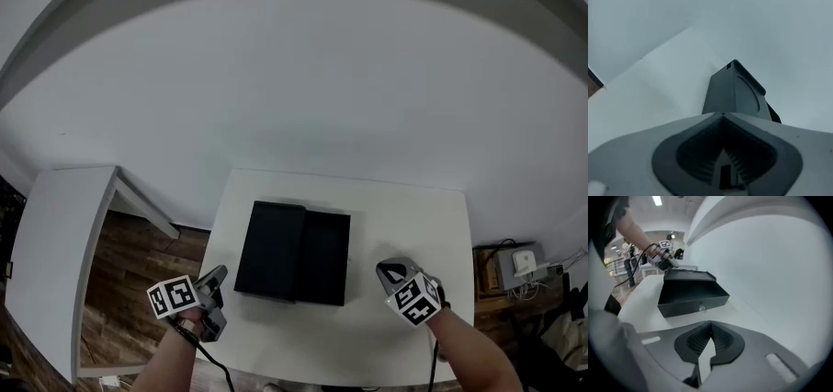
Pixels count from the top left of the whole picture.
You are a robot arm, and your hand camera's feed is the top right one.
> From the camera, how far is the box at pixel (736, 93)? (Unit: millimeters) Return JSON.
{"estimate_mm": 197}
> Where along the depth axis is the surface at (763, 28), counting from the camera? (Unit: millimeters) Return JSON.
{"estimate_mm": 316}
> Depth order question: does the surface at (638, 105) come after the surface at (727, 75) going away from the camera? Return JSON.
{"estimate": false}
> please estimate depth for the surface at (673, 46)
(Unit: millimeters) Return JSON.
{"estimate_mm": 244}
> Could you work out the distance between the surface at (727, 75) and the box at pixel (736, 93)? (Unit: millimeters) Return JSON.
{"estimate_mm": 58}
